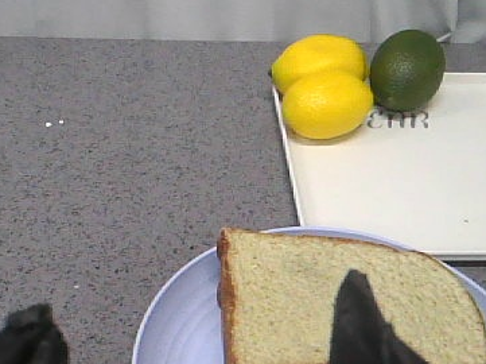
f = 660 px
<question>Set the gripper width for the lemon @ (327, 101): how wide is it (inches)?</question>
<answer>3.0 inches.</answer>
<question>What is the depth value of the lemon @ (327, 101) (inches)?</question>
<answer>21.7 inches.</answer>
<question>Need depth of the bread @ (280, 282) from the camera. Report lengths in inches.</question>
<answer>14.3 inches.</answer>
